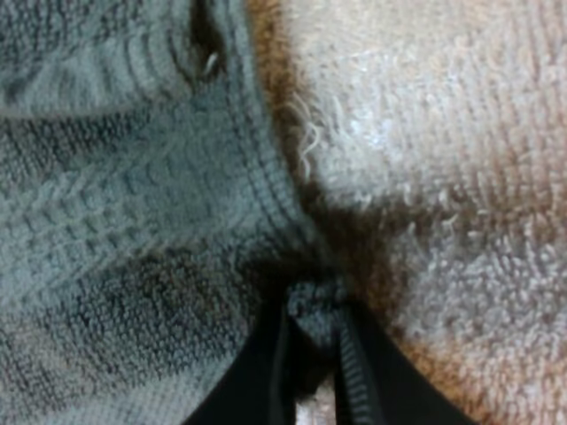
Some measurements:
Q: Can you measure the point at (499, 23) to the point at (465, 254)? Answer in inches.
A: approx. 1.7 inches
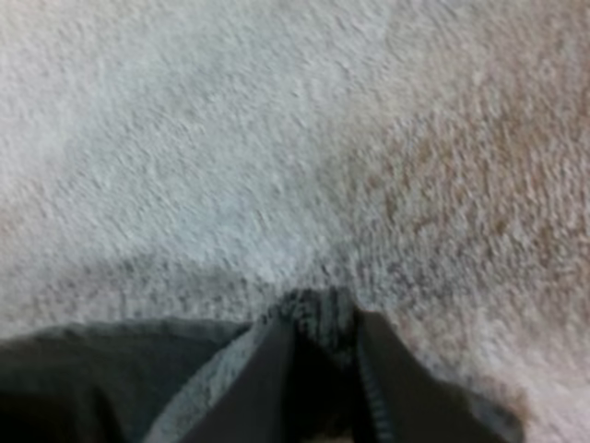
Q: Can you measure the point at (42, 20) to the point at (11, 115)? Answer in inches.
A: approx. 1.7 inches
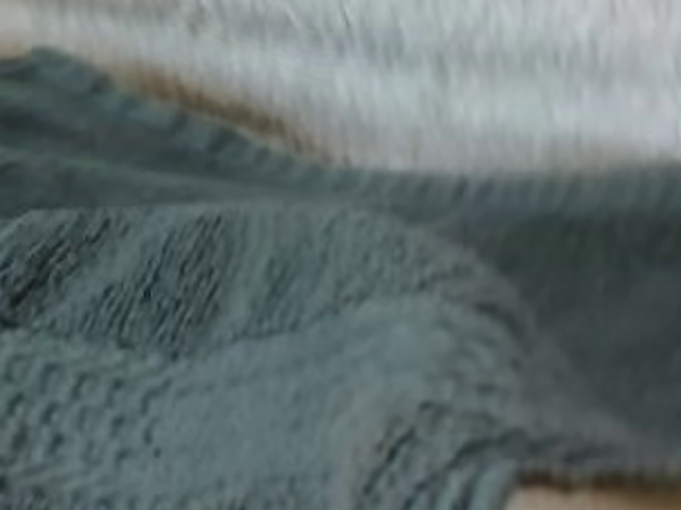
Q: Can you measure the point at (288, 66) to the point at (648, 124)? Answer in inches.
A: approx. 4.8 inches
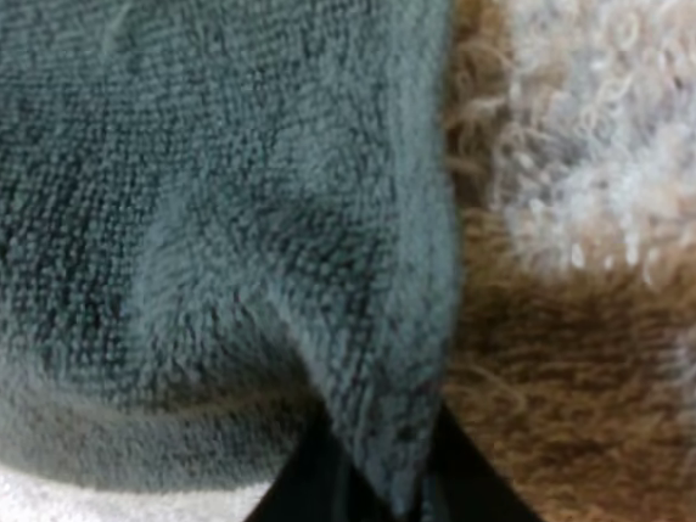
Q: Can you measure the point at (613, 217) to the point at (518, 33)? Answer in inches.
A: approx. 1.1 inches
